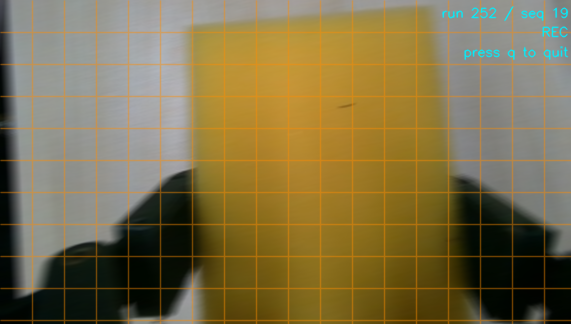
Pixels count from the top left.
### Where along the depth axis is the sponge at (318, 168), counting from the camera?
2.8 in

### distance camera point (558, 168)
4.3 in

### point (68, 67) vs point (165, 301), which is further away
point (68, 67)

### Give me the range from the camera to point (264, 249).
2.8 in

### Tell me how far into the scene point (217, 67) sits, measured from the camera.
2.9 in

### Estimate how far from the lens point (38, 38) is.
4.7 in

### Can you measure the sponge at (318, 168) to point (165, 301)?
1.8 in

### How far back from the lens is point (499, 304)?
2.5 in

